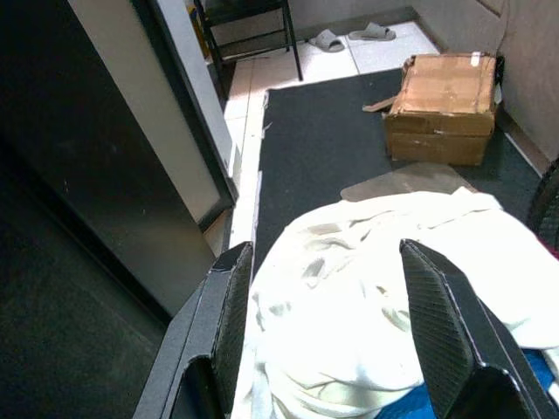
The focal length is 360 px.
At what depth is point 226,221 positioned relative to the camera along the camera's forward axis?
1.10m

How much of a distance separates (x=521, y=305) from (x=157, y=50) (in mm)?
830

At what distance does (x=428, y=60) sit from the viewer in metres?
1.17

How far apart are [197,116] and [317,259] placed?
0.72 metres

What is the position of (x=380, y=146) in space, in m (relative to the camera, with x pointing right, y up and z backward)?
(0.332, 0.215, -1.218)

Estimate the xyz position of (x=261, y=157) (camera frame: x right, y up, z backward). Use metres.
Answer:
(-0.073, 0.184, -1.272)

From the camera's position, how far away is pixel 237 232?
1.06 m

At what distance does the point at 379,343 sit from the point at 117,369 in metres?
0.17

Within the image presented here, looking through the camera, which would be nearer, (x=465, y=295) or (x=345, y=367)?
(x=465, y=295)

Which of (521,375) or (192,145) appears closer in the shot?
(521,375)

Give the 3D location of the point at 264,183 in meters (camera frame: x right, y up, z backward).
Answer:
(-0.059, 0.085, -1.183)

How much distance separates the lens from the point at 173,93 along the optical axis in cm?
86.7

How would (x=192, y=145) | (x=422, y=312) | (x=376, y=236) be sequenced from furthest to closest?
(x=192, y=145) → (x=376, y=236) → (x=422, y=312)

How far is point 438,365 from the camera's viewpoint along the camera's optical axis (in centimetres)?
8.2

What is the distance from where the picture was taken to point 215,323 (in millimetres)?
74

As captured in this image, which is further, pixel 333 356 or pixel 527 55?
pixel 527 55

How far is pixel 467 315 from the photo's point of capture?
0.248ft

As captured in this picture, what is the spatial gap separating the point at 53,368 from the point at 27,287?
0.136 feet

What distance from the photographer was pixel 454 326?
0.07 meters

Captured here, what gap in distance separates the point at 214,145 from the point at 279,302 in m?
0.77

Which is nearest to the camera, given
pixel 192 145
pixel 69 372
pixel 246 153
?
pixel 69 372

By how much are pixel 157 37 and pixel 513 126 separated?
1.04 metres

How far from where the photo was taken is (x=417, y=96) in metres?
1.06
